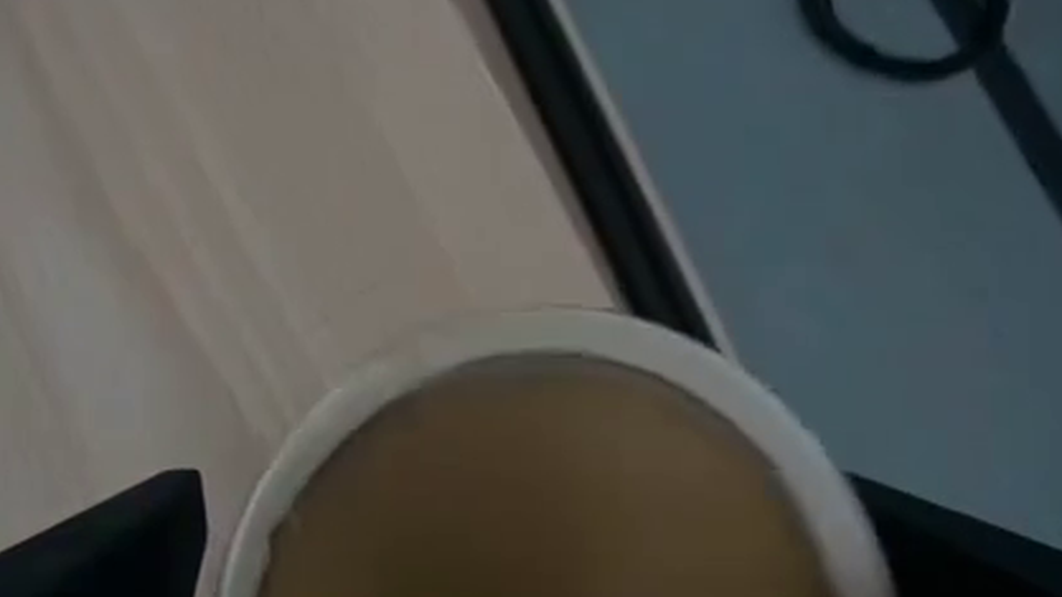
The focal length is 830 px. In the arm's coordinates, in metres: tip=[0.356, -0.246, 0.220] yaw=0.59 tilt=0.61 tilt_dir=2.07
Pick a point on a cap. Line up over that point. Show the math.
Cap: pixel (547, 572)
Spot straight below the gripper: (505, 503)
Gap right in the picture ≈ -0.001 m
Gap up in the picture ≈ -0.009 m
Picture right, in the arm's axes = (cos(yaw), sin(yaw)) = (cos(0.59), sin(0.59)) = (0.831, 0.556)
Picture up, in the arm's axes = (-sin(yaw), cos(yaw)) = (-0.556, 0.831)
Move = gap right × picture right + gap up × picture up = -0.001 × (0.831, 0.556) + (-0.009) × (-0.556, 0.831) = (0.004, -0.008) m
Target = tip + move = (0.356, -0.246) + (0.004, -0.008) = (0.360, -0.254) m
Length of the move = √(0.004² + (-0.008)²) = 0.009 m
Already lined up (within 0.02 m)? 0.009 < 0.02, so yes
